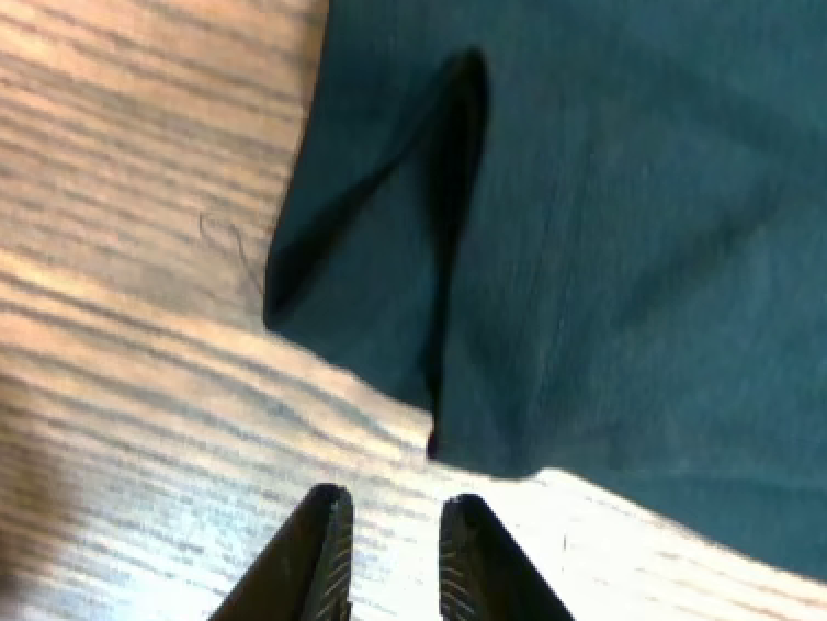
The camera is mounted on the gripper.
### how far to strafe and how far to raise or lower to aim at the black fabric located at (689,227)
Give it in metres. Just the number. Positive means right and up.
[0.063, 0.013]

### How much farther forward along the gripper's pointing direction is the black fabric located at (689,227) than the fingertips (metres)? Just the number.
0.072

